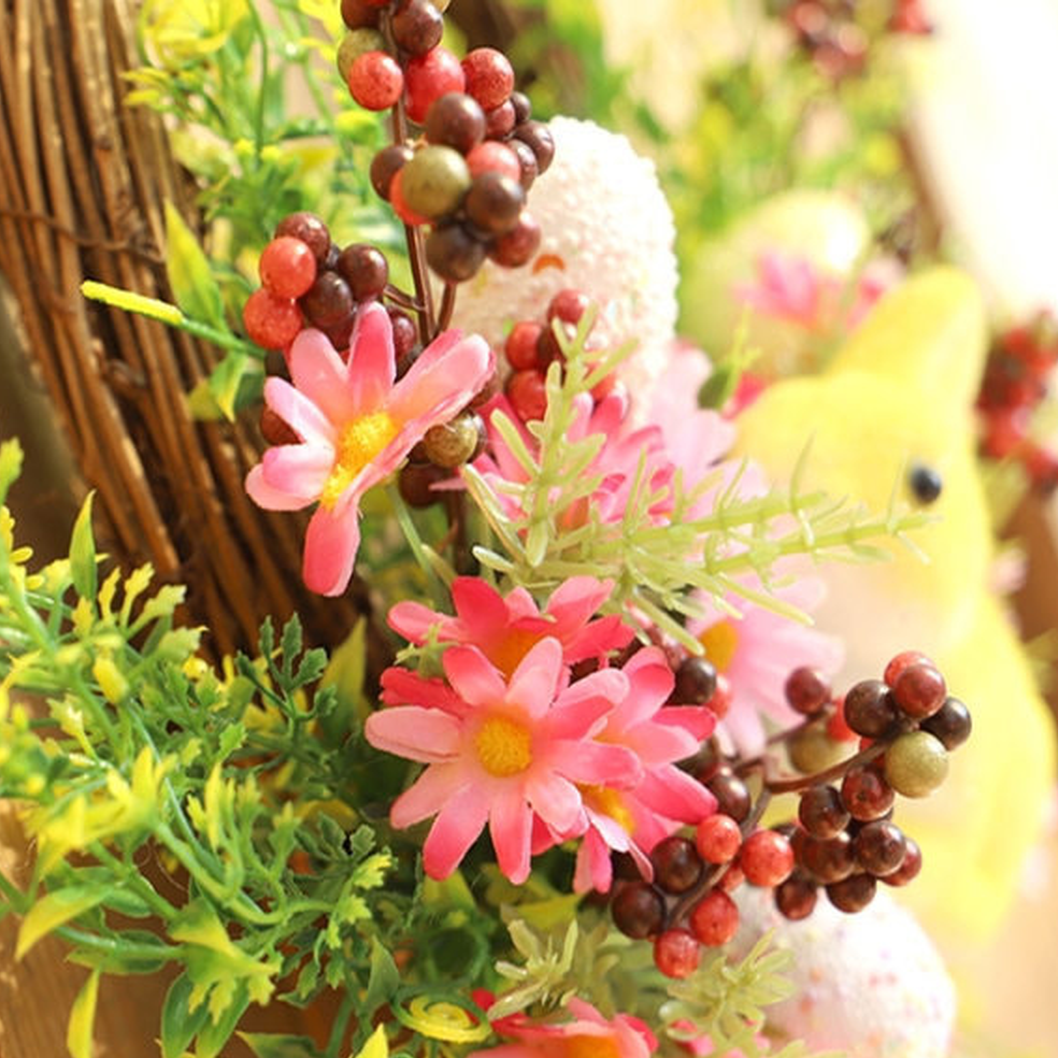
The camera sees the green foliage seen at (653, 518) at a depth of 302 millimeters.
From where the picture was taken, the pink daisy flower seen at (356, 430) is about 289 millimeters away.
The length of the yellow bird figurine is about 125 millimeters.
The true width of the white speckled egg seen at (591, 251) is 31 millimeters.
